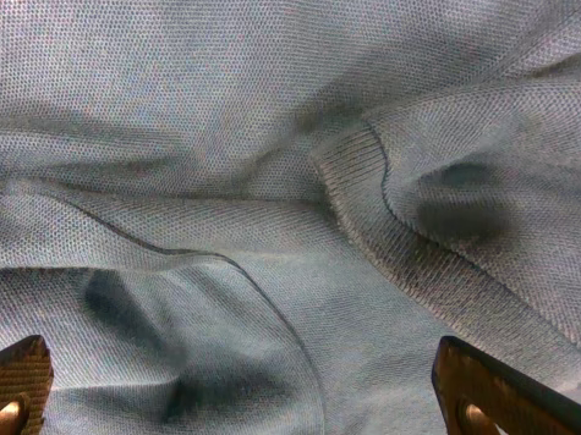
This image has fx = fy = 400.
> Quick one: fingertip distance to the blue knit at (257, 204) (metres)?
0.056 metres.
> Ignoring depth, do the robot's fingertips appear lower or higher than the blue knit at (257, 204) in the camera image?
Lower.
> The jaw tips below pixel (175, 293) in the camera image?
Yes.
